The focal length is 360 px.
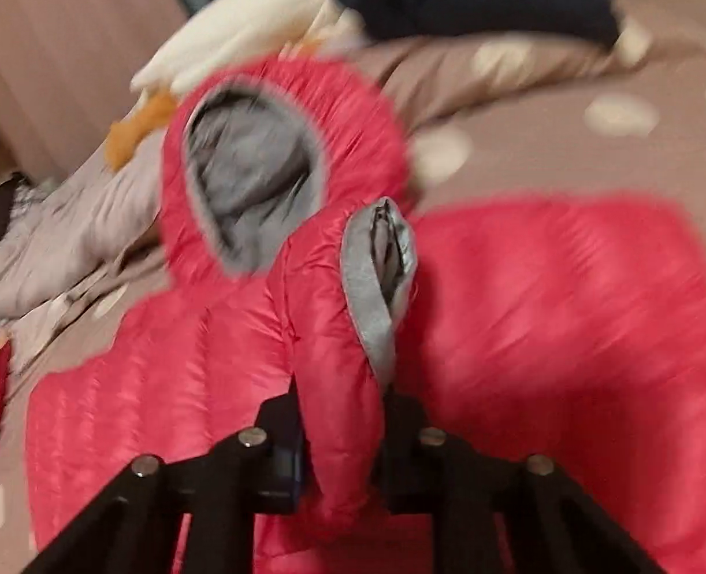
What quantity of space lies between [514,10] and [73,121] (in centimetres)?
141.4

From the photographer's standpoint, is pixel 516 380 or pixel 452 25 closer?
pixel 516 380

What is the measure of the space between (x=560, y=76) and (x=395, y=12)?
178 mm

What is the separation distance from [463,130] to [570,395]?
244 mm

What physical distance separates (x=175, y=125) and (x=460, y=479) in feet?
1.04

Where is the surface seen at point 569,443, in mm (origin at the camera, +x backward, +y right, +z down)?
(-98, 76, 55)

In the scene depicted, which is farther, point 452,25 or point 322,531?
point 452,25

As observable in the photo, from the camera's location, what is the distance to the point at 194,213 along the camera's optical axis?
0.25 metres

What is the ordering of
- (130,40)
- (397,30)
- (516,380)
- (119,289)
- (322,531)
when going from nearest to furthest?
(322,531) < (516,380) < (397,30) < (119,289) < (130,40)

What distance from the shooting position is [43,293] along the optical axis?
44.6 cm

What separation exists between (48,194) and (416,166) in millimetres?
1334

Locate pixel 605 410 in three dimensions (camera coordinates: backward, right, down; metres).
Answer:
(-0.098, 0.091, 0.045)

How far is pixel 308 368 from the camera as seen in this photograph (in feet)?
0.31

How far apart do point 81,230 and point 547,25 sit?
1.988 feet

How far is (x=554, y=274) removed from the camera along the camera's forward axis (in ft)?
0.44

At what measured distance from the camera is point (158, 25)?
75.5 centimetres

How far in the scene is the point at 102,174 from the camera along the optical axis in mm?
688

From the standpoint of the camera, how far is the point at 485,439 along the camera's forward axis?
0.362ft

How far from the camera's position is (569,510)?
0.177ft

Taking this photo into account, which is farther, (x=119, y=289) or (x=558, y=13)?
(x=119, y=289)

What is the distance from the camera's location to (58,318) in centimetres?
39.9

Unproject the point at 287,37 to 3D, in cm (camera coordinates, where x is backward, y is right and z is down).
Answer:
(-38.4, -8.6, -33.4)

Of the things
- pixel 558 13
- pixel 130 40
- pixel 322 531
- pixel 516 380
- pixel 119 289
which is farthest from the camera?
pixel 130 40
